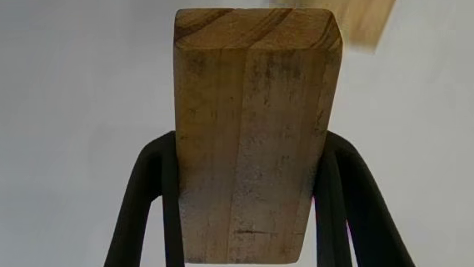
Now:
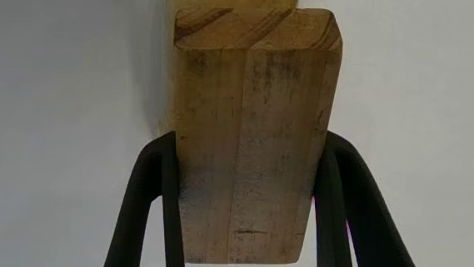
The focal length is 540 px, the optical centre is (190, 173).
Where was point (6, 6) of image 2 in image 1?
out of view
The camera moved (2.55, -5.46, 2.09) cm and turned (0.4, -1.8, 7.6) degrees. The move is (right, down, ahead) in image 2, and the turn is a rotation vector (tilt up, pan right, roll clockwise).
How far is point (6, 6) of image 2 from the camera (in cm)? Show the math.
Same point in image 1: out of view, so can't triangulate
Estimated depth ~ 16.4 cm
